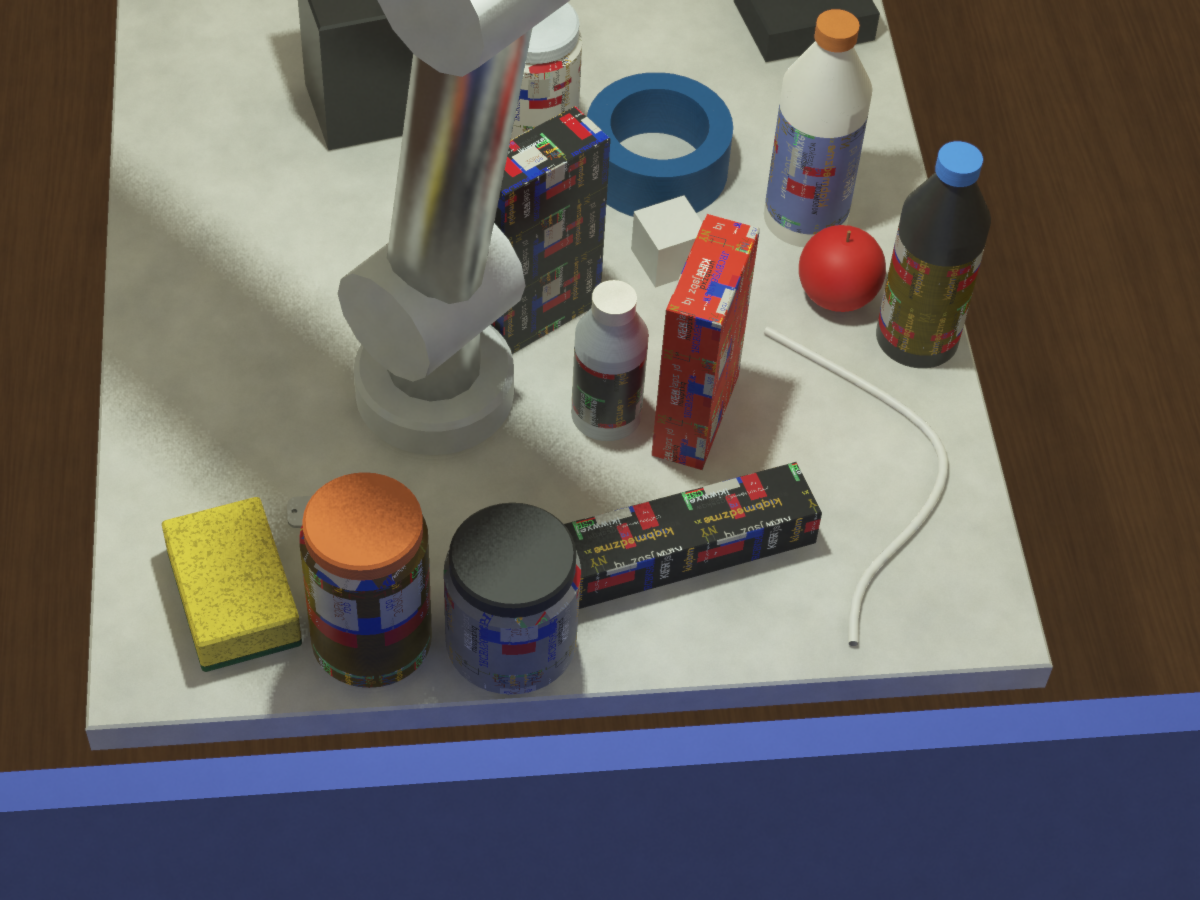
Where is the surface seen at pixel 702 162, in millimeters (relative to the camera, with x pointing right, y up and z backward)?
(77, 217, -1682)

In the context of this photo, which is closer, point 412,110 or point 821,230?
point 412,110

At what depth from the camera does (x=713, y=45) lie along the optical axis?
72.01 inches

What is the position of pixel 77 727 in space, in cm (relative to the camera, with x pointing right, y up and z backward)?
(-58.3, -31.0, -248.7)

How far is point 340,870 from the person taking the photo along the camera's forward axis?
1066 millimetres

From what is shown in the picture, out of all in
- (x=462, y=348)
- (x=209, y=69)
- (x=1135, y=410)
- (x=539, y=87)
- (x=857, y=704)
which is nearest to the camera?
(x=462, y=348)

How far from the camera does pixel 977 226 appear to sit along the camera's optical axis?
1527 millimetres

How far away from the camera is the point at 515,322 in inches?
62.87

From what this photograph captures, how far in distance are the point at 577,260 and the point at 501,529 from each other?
0.27 meters

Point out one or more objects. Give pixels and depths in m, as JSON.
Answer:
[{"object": "bottle", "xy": [609, 364], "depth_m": 1.511}, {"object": "jar", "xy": [366, 579], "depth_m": 1.349}]

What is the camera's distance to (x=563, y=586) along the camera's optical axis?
1.38 meters

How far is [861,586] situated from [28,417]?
4.998 feet

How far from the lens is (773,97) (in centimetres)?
179.5

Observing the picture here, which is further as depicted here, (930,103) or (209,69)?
(930,103)

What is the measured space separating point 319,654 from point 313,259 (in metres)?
0.36

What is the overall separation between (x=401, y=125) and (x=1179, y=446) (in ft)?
4.57

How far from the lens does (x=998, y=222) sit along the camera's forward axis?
3.01m

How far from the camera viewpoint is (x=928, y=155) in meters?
3.08
